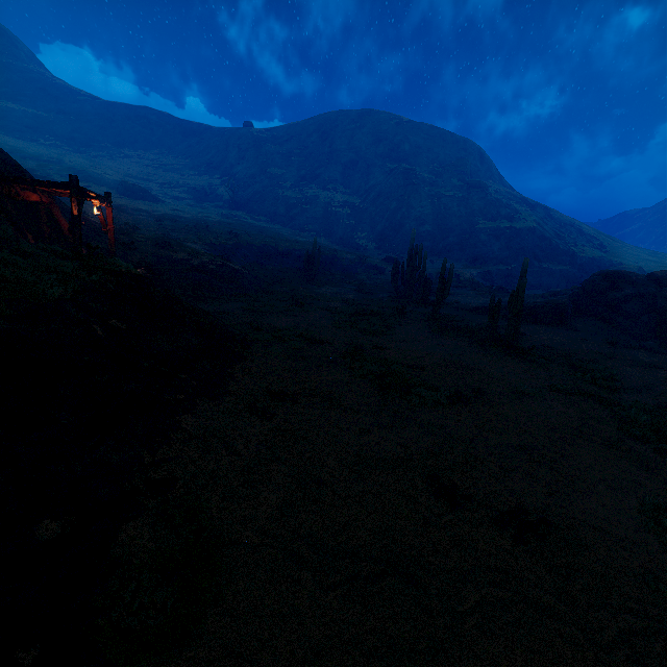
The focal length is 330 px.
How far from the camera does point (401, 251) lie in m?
54.8

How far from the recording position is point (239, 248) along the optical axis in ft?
113

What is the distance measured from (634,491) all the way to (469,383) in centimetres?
468

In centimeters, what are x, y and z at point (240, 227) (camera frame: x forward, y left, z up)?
(4828, 1350, 1531)

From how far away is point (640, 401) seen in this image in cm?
982

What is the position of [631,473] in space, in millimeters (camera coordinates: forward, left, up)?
(6230, -5559, -2619)

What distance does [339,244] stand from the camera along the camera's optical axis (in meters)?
58.2

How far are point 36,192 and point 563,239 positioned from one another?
69.7 m

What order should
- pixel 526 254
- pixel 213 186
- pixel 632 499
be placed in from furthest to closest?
pixel 213 186 → pixel 526 254 → pixel 632 499

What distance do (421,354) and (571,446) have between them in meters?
6.04

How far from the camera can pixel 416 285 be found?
35.6 metres

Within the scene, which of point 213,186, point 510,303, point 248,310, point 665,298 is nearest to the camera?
point 510,303

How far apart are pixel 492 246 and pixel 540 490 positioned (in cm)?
5412

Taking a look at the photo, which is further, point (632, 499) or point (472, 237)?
point (472, 237)

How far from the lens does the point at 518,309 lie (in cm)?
1368

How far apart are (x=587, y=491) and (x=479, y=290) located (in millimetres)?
32609

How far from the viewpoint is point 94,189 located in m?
53.4

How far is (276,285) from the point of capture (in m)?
26.2

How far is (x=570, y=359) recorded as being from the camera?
44.8 ft

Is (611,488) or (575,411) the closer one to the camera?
(611,488)

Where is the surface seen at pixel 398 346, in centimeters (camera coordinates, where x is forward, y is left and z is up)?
(1343, -262, -52)

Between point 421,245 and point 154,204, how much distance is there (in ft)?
150

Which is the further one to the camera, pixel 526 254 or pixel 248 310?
pixel 526 254
